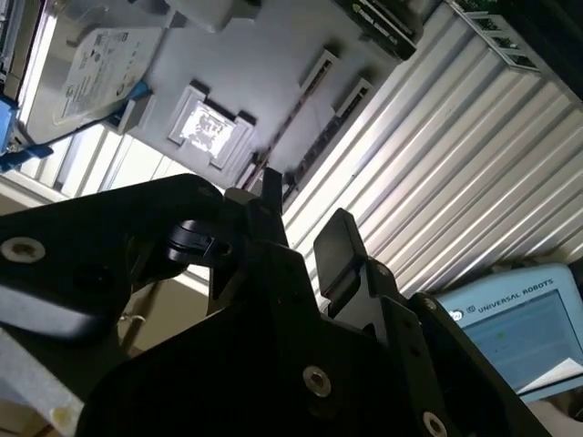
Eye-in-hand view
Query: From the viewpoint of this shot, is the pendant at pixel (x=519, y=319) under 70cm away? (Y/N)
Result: Y
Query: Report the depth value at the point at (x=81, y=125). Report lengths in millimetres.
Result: It's roughly 240mm from the lens.
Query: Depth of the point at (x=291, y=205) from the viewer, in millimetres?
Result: 368mm from the camera.
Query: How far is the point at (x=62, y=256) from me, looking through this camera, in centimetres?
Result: Close to 6.8cm.
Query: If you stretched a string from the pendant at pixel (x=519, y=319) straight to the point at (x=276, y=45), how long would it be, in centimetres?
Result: Estimated: 39.0cm.
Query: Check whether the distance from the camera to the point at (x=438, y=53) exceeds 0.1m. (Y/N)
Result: Y
